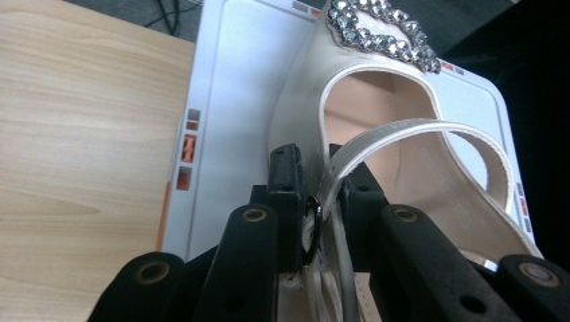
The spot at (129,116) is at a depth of twenty-eight centimetres.
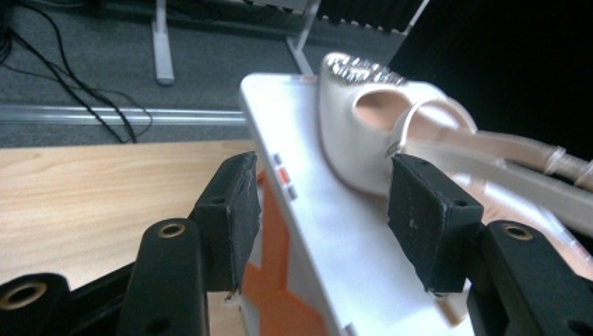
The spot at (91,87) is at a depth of one hundred eighteen centimetres.
